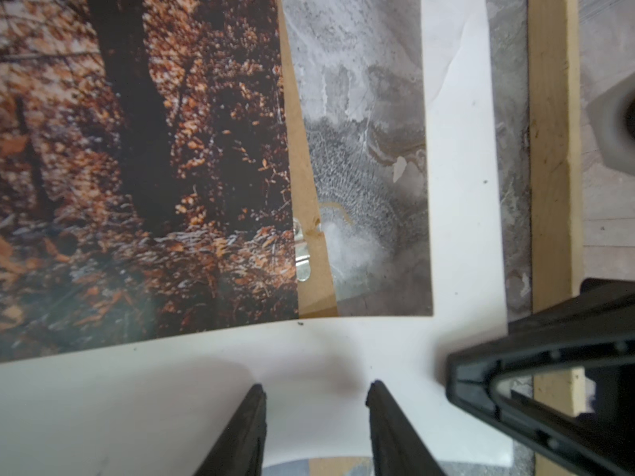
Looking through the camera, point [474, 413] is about 0.090 m away.
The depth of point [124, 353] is 0.081 m.
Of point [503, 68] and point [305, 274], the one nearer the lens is point [305, 274].
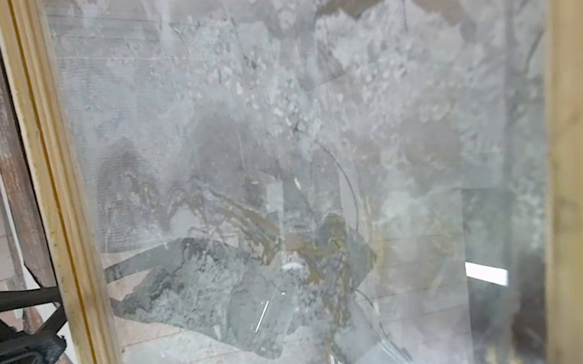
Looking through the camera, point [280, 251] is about 0.129 m away.
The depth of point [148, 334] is 0.245 m.
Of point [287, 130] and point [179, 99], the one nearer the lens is point [287, 130].
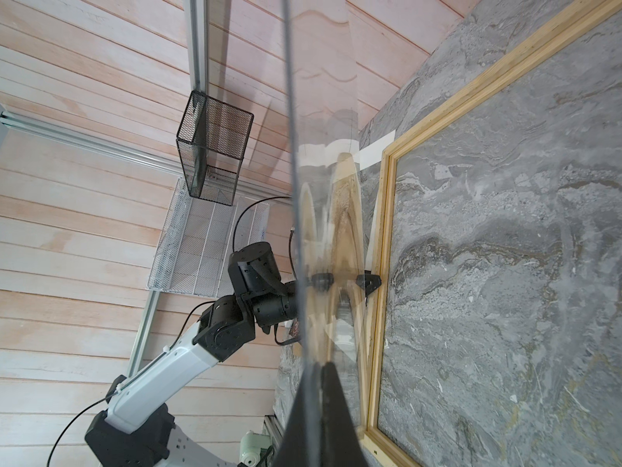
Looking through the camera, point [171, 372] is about 0.402 m away.
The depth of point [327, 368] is 0.088 m.
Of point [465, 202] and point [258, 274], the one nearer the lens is point [465, 202].
